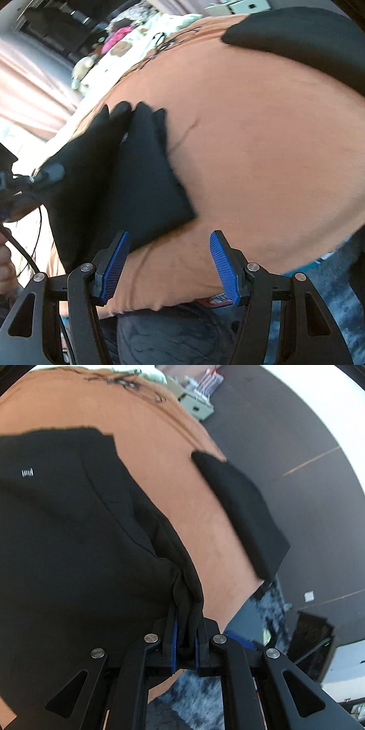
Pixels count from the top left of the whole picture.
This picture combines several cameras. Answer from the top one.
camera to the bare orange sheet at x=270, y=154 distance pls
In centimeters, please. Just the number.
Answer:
16.5
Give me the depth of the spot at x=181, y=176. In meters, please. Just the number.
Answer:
0.211
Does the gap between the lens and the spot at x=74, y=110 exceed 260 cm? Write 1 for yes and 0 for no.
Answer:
0
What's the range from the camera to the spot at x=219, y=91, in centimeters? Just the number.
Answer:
24.1
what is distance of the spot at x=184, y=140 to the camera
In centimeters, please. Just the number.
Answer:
23.5
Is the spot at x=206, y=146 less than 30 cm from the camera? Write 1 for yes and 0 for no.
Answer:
1
